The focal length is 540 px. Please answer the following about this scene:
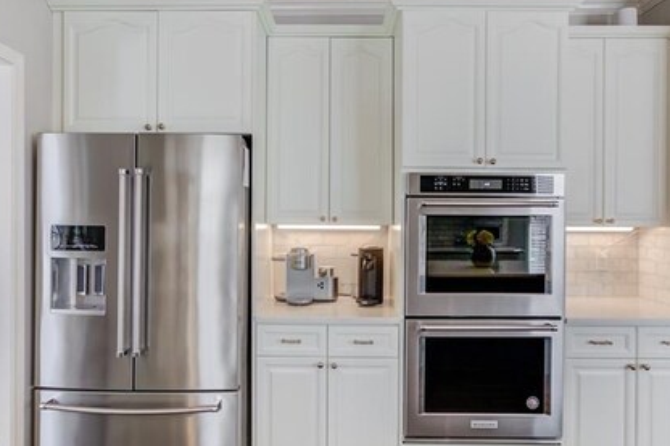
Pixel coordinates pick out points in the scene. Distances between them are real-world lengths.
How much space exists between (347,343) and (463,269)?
69 cm

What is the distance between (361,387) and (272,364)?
457mm

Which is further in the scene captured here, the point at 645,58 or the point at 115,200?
the point at 645,58

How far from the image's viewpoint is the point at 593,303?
3.15 metres

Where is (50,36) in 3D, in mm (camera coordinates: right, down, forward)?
(-1420, -933, 2727)

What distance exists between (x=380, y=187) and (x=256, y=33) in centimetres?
104

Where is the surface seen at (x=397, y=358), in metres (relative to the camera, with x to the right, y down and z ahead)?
(0.31, 0.67, 2.69)

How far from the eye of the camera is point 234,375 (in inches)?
98.9

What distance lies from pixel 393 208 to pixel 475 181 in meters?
0.50

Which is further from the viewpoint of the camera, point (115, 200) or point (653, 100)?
point (653, 100)

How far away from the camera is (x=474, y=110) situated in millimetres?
2705

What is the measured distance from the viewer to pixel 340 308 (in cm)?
298

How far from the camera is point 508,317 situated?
2643 mm

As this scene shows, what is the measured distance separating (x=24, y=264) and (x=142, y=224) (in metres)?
0.57

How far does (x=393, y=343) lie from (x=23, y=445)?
1.78 metres

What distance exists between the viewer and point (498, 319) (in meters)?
2.64

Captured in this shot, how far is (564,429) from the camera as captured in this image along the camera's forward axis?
2.67m

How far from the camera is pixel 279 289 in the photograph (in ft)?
11.0

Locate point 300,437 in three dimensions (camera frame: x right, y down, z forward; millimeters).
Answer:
(-172, 1070, 2695)

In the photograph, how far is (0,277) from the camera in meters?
2.39
